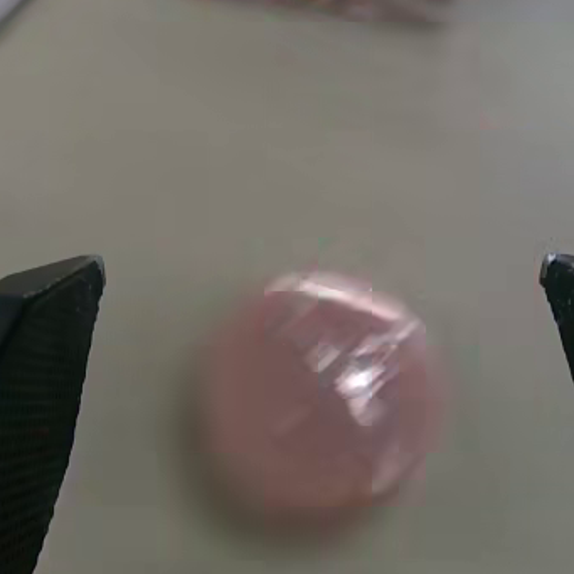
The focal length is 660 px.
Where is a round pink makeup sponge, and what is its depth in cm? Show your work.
Pixel: (322, 391)
Edges: (322, 273), (322, 517)
Span in pixels = 517 − 273 = 244 px
Actual span ≈ 6.0 cm
Depth = focal length × actual span ÷ span in pixels = 660 × 6.0 ÷ 244 = 16.2 cm
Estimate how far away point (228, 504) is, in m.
0.14
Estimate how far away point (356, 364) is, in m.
0.16
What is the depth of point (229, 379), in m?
0.15
